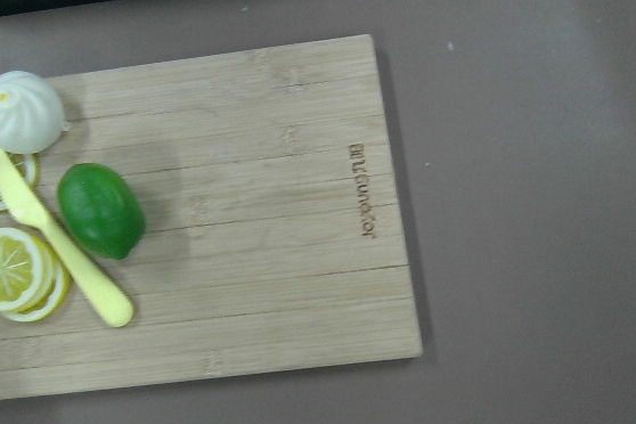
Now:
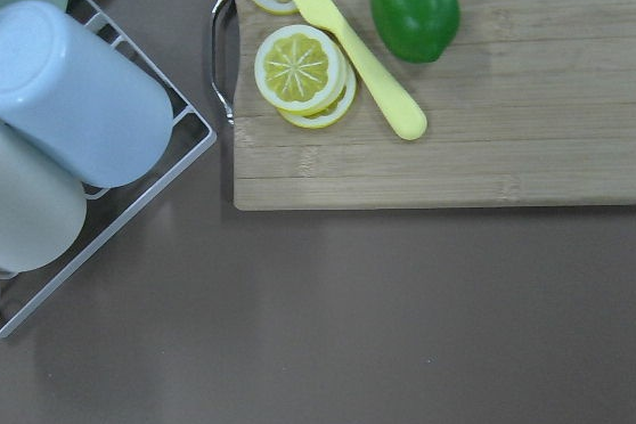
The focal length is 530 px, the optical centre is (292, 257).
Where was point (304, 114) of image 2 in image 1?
[17, 310]
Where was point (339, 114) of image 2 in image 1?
[51, 306]
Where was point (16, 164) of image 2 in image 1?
out of view
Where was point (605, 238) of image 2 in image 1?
[311, 398]
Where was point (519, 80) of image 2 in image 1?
[216, 261]
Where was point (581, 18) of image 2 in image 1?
[267, 199]
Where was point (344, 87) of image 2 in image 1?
[53, 281]
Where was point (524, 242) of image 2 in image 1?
[239, 408]
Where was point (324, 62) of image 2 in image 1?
[28, 261]
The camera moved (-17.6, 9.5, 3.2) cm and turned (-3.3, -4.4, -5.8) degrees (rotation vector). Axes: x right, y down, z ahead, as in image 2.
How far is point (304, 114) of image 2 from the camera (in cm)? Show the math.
Same point in image 1: (17, 310)
Lens distortion: small
Without the rotation = (17, 310) rotated by (3.3, 4.4, 5.8) degrees = (65, 253)
Shift in x = 65 − 304 = -239 px
Pixels from centre = 65 − 292 = -227 px
Depth = (focal length × move right − pixels from centre × move ahead) ÷ shift = (530 × (-17.6) − (-227) × 3.2) ÷ (-239) = (-9328 − (-726.4)) ÷ (-239) = -8601.6 ÷ (-239) = 36.0 cm
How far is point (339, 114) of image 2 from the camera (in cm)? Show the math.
Same point in image 1: (51, 306)
Lens distortion: small
Without the rotation = (51, 306) rotated by (3.3, 4.4, 5.8) degrees = (97, 253)
Shift in x = 97 − 339 = -242 px
Pixels from centre = 97 − 292 = -195 px
Depth = (focal length × move right − pixels from centre × move ahead) ÷ shift = (530 × (-17.6) − (-195) × 3.2) ÷ (-242) = (-9328 − (-624)) ÷ (-242) = -8704 ÷ (-242) = 36.0 cm
